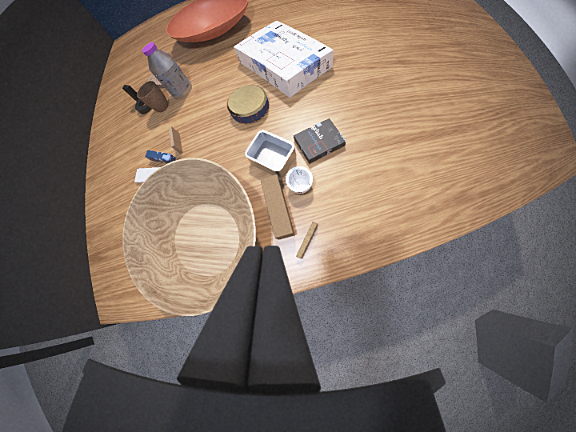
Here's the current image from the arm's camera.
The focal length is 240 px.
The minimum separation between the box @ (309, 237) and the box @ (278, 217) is 1.8 cm.
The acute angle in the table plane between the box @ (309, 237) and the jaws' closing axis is 63 deg.
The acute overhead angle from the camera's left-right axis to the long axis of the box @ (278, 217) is 75 deg.
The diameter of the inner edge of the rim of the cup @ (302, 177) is 3.6 cm.
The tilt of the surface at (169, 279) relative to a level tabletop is 61 deg.
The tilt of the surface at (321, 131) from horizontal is 0 deg.
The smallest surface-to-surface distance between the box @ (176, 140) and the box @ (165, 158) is 1.2 cm.
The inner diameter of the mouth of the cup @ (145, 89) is 5.0 cm.
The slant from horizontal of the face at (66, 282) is 90 deg.
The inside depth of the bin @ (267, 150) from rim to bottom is 3.4 cm.
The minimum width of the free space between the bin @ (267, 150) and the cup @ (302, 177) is 1.2 cm.
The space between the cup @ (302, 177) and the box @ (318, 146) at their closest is 2.2 cm.
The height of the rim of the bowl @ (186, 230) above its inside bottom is 9.6 cm.
